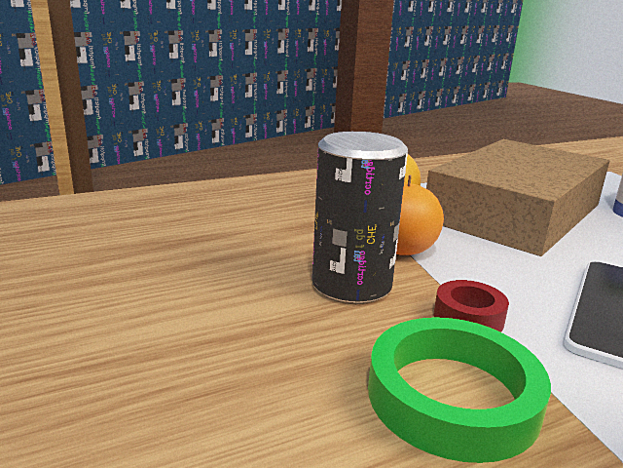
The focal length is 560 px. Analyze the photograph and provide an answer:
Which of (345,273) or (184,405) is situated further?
(345,273)

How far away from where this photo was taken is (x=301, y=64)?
3480mm

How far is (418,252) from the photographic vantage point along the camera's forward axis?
498 mm

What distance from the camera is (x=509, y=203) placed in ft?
1.731

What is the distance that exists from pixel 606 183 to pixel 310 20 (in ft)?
9.756

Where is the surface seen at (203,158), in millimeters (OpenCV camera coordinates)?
(-588, -412, 3034)

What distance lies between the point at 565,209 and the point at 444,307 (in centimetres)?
21.9

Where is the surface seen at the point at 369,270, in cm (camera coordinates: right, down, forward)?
(4.3, 2.7, 41.7)

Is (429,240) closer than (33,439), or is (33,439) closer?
(33,439)

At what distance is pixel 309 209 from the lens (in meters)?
0.615

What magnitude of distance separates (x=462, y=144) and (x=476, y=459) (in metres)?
3.442

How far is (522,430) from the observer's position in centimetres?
28.8

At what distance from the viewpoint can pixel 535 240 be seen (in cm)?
52.1

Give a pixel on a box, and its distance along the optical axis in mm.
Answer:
(518, 193), 519 mm

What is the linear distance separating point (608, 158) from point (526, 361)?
0.660 meters

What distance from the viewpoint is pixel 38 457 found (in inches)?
11.08

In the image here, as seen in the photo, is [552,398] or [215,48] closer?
[552,398]

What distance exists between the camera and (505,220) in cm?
53.5
